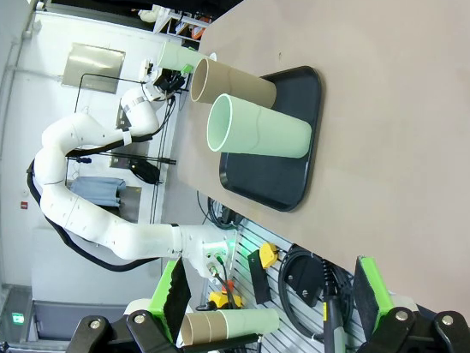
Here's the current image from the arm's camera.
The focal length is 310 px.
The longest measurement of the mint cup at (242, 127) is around 6.6 inches.
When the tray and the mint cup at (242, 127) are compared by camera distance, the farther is the tray.
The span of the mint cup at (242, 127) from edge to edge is 2.8 inches.
